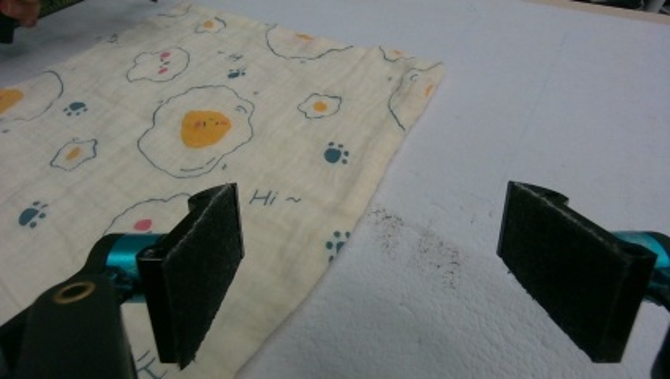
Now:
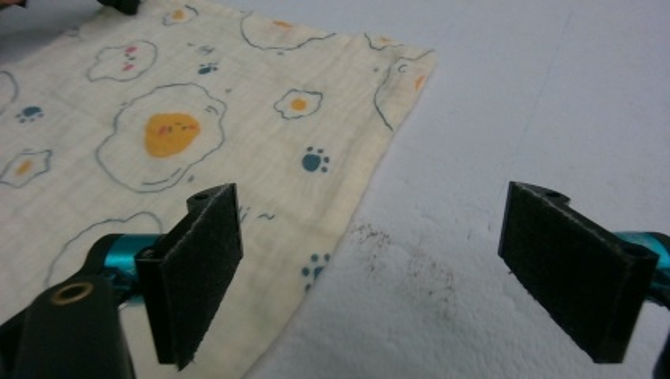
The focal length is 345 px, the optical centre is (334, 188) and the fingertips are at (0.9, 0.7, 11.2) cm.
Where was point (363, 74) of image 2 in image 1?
[378, 82]
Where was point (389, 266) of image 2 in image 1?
[402, 243]
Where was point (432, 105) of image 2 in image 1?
[440, 109]
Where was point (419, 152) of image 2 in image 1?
[429, 149]
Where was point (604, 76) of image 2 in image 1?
[594, 90]
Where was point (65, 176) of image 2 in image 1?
[110, 162]
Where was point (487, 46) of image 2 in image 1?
[490, 60]
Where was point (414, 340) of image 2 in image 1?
[424, 304]
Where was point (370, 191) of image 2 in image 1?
[385, 181]
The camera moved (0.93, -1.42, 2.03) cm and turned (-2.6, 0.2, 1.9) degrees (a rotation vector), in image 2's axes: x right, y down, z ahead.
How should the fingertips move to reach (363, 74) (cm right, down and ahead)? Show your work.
Match in image 1: (378, 82)
Lens distortion: small
With the camera's turn undone = (378, 82) rotated by (2.6, -0.2, -1.9) degrees = (374, 63)
Parallax in x = 374 - 363 = 11 px
Pixels from centre = 374 - 334 = 40 px
Depth = (focal length * move right - pixels from centre * move ahead) / parallax = (345 * 0.93 - 40 * 2.03) / 11 = (320.85 - 81.2) / 11 = 239.65 / 11 = 21.8 cm
Right of the camera = (x - centre x) * depth / focal length = (363 - 334) * 21.8 / 345 = 1.8 cm
Down from the camera = (y - centre y) * depth / focal length = (74 - 188) * 21.8 / 345 = -7.2 cm
From the fingertips = (right, down, depth) - fingertips = (1.8, -7.2, 21.8) - (0.9, 0.7, 11.2) = (0.9, -7.9, 10.6) cm
Would closing now pinch that exact spot? no
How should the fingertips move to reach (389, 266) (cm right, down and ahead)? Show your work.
Match in image 1: (402, 243)
Lens distortion: small
With the camera's turn undone = (402, 243) rotated by (2.6, -0.2, -1.9) degrees = (402, 225)
Parallax in y = 225 - 266 = -41 px
Pixels from centre = 225 - 188 = 37 px
Depth = (focal length * move down - pixels from centre * move ahead) / parallax = (345 * (-1.42) - 37 * 2.03) / (-41) = (-489.9 - 75.11) / (-41) = -565.01 / (-41) = 13.8 cm
Right of the camera = (x - centre x) * depth / focal length = (389 - 334) * 13.8 / 345 = 2.2 cm
Down from the camera = (y - centre y) * depth / focal length = (266 - 188) * 13.8 / 345 = 3.1 cm
From the fingertips = (right, down, depth) - fingertips = (2.2, 3.1, 13.8) - (0.9, 0.7, 11.2) = (1.3, 2.4, 2.6) cm
Would closing now pinch that exact spot? no
